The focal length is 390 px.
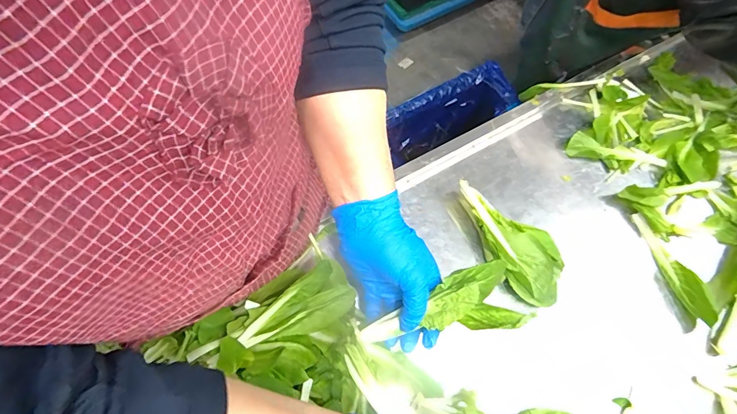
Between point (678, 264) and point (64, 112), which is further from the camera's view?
point (678, 264)

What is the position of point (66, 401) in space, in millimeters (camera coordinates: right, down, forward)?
(-169, 109, 222)

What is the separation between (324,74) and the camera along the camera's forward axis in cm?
33.5

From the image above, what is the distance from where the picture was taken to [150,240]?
0.209 m

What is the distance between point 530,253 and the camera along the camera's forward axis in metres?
0.503

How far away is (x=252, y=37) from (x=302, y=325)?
330mm

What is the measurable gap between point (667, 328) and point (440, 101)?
62.1cm

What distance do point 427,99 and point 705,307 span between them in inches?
24.97

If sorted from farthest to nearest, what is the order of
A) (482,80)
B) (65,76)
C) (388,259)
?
(482,80) → (388,259) → (65,76)

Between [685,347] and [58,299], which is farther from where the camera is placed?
[685,347]

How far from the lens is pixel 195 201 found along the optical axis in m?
0.221

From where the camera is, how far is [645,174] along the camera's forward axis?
600 millimetres

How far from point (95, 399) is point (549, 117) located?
2.187 feet

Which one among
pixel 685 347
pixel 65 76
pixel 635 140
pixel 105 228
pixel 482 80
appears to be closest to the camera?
pixel 65 76

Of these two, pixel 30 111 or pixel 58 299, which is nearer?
pixel 30 111

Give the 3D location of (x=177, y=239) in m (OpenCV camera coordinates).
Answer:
(-0.108, 0.018, 0.223)

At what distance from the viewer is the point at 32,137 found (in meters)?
0.146

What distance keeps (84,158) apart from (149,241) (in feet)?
0.186

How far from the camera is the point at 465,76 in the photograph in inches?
35.86

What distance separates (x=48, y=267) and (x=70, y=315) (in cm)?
4.0

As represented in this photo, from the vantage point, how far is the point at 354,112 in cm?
34.8

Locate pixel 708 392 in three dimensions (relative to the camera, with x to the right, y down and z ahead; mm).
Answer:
(421, 229, 483)

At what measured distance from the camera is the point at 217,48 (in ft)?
0.613
